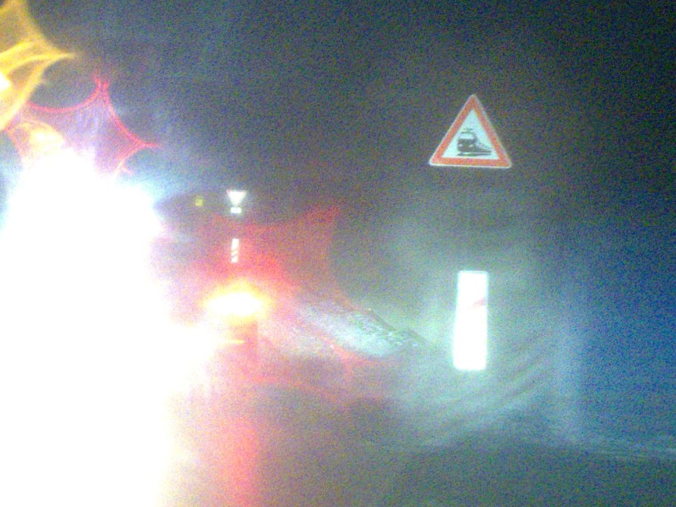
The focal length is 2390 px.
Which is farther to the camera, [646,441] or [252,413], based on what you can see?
[252,413]

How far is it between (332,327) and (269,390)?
36.0 inches

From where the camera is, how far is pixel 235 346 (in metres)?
24.6

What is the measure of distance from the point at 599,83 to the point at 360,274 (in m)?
3.09

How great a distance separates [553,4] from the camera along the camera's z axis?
967 inches

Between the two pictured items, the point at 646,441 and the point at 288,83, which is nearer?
the point at 646,441

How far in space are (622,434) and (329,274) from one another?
421cm

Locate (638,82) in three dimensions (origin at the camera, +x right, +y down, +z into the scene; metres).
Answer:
(3.03, -1.71, 24.43)

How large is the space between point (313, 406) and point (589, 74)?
4353 mm

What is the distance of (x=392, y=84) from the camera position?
2461 cm

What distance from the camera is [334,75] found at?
24568 millimetres

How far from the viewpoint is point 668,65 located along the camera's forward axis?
80.0 ft

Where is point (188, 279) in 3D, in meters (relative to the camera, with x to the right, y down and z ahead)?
(-1.54, 0.27, 24.68)

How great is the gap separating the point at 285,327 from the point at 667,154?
4.24 metres

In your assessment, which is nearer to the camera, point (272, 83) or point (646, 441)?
point (646, 441)

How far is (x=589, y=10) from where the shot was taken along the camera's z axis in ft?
79.8

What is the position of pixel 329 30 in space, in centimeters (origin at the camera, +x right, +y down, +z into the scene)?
(-9, -226, 2446)

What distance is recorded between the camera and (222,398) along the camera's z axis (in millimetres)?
24604

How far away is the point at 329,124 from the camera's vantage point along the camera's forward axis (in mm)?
24682

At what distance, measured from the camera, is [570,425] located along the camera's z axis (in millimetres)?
24493

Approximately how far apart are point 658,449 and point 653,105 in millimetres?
5015
